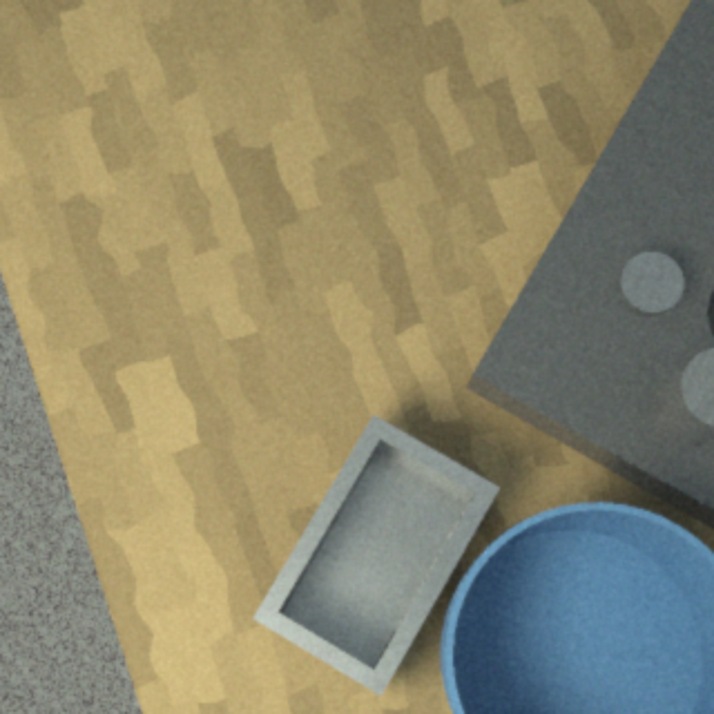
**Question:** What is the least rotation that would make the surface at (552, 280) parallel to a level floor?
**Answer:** approx. 0 degrees

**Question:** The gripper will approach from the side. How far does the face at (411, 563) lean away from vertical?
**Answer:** approx. 90 degrees

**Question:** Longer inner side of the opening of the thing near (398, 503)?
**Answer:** approx. 7.7 centimeters

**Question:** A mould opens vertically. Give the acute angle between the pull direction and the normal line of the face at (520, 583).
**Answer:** approx. 0 degrees

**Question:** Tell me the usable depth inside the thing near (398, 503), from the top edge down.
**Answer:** approx. 3.4 centimeters

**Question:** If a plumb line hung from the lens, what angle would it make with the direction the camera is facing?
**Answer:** approx. 12 degrees

